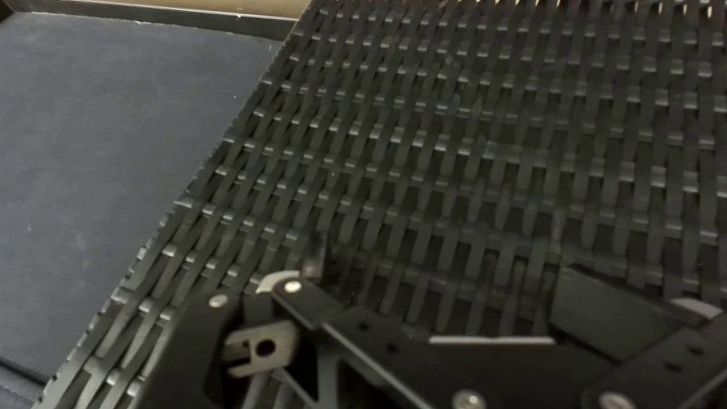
The spot at [229, 308] appears at a camera distance of 10.4 cm.
Between the spot at [622, 377] and the spot at [154, 22], the one that comes first in depth is the spot at [622, 377].
The direct distance between the spot at [406, 350] and the spot at [176, 368] works out to 4.7 cm.
The spot at [406, 350] lies at roughly 8.5 cm from the camera.
The distance from the camera to the spot at [634, 382] is 7.4 cm.
The distance between the lens and the spot at [219, 376] is 8.6 cm.
The camera sees the spot at [176, 368] at a depth of 8.5 cm.
